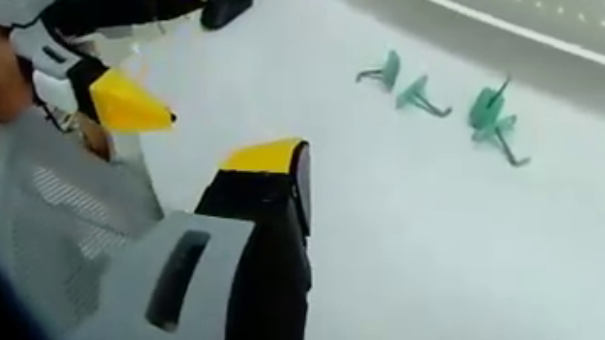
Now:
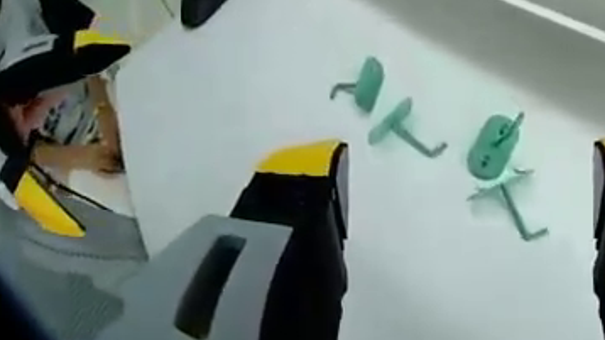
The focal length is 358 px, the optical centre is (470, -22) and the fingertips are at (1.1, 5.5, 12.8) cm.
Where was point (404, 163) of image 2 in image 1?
[420, 120]
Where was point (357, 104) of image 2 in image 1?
[383, 82]
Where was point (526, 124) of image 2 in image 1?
[511, 96]
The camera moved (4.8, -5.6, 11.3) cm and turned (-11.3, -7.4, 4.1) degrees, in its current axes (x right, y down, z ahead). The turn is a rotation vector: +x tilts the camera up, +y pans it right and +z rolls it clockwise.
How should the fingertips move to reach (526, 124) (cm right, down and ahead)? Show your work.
In image 1: (511, 96)
Lens distortion: small
Corrected for the turn = (511, 96) rotated by (11.3, 7.4, -4.1) degrees = (562, 19)
Shift in y = 19 - 124 = -105 px
Pixels from centre = 19 - (-22) = 41 px
Depth = (focal length * move down - pixels from centre * move ahead) / shift = (358 * (-5.6) - 41 * 11.3) / (-105) = (-2004.8 - 463.3) / (-105) = -2468.1 / (-105) = 23.5 cm
Right of the camera ~ 3.9 cm
Down from the camera ~ 10.2 cm
Offset = (right, down, depth) - fingertips = (3.9, 10.2, 23.5) - (1.1, 5.5, 12.8) = (2.8, 4.7, 10.7) cm
If I closed now, would that point be between the fingertips? no
